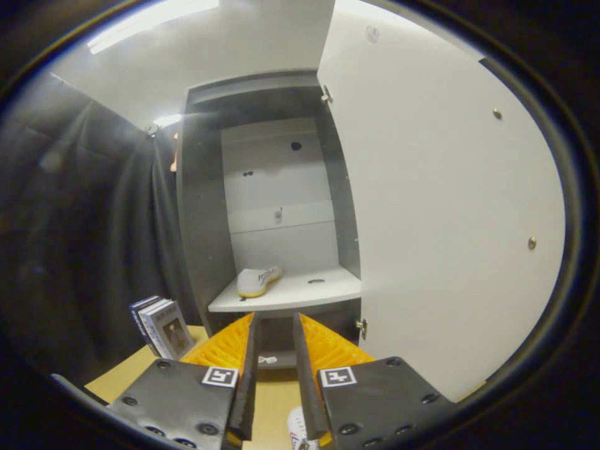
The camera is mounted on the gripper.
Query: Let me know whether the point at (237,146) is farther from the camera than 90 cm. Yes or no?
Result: No
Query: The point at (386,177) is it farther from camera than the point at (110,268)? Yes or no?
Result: No
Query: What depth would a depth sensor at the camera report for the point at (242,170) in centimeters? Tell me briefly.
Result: The depth is 64.6 cm.
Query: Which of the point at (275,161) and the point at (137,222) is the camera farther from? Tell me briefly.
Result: The point at (137,222) is the farther one.
